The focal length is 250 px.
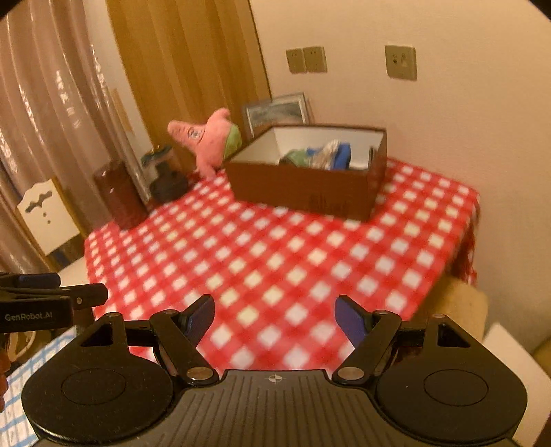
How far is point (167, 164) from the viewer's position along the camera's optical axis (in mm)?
681

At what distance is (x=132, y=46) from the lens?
1.713ft

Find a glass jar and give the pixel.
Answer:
[165,174]

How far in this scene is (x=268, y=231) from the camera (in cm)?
54.7

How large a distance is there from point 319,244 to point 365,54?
1.752ft

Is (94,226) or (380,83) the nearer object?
(380,83)

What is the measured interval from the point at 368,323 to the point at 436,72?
24.91 inches

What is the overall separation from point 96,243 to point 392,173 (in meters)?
0.881

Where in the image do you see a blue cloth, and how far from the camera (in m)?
[343,155], 0.516 m

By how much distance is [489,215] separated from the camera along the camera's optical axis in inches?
19.66

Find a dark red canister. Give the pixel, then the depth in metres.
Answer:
[119, 194], 0.612 metres

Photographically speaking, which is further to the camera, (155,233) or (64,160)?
(64,160)

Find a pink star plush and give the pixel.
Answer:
(210,139)

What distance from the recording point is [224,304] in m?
0.425

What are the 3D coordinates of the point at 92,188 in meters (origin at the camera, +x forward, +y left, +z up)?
(1.311, 1.152, 0.313)

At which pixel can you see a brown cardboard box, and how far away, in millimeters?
[303,189], 520 millimeters

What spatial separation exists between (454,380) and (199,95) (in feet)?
3.035

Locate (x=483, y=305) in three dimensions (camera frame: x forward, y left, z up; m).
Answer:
(0.485, -0.537, -0.173)

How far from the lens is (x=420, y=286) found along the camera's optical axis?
364mm

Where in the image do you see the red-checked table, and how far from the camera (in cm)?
[276, 261], 47.8 cm

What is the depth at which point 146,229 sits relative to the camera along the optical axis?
25.91 inches

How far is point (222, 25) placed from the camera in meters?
0.657
